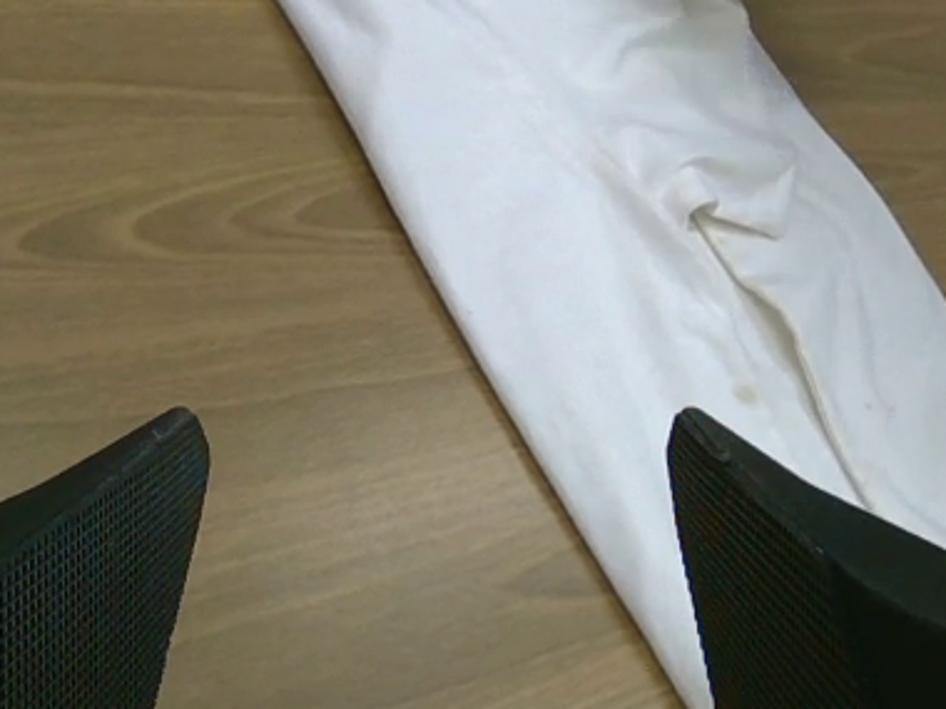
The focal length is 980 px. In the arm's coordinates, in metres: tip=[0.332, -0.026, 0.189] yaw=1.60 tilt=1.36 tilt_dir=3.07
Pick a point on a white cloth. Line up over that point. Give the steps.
White cloth: pixel (650, 245)
Where the gripper would land: (207, 605)
Offset right in the image ~ 0.162 m
Offset up in the image ~ 0.153 m
Image right, in the arm's axes = (cos(yaw), sin(yaw)) = (cos(1.60), sin(1.60)) = (-0.029, 1.000)
Image up, in the arm's axes = (-sin(yaw), cos(yaw)) = (-1.000, -0.029)
Move = offset right * image right + offset up * image up = 0.162 * (-0.029, 1.000) + 0.153 * (-1.000, -0.029) = (-0.158, 0.158) m
New position = tip + move = (0.332, -0.026) + (-0.158, 0.158) = (0.174, 0.132) m
Distance to move = sqrt((-0.158)**2 + 0.158**2) = 0.223 m
Lined up to begin with (within 0.02 m)? 0.223 >= 0.02, so no
